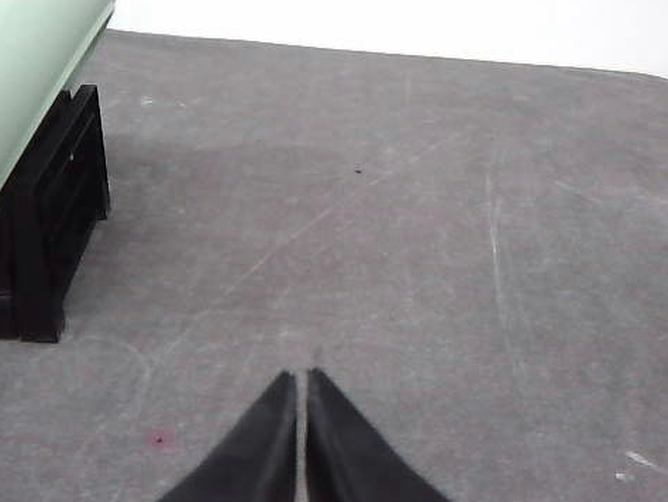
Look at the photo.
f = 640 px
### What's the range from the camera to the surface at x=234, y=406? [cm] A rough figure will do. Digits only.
26

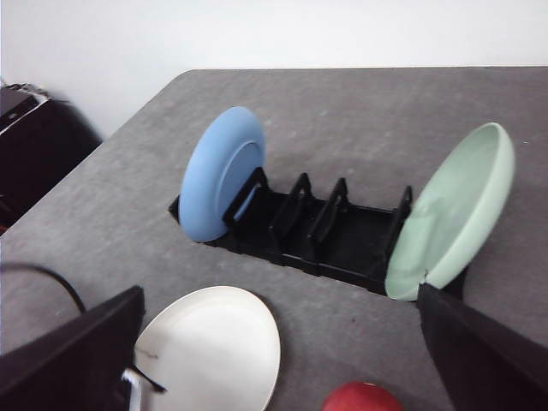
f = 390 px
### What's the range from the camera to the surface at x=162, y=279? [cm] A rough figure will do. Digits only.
59

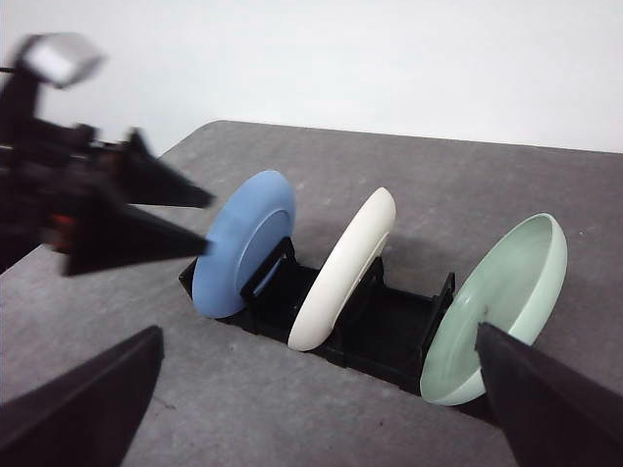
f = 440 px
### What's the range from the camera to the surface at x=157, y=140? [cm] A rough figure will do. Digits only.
138

